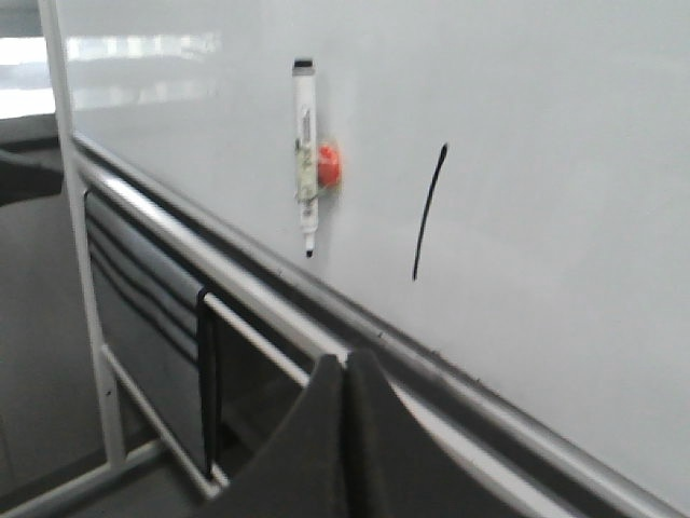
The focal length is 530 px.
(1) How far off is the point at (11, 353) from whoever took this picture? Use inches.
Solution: 38.4 in
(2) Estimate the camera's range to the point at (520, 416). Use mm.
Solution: 308 mm
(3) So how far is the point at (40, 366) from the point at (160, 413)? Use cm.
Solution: 34.4 cm
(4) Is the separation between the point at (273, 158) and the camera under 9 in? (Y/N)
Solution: N
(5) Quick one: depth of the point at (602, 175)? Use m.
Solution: 0.240 m
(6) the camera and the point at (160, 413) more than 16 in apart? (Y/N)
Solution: Y
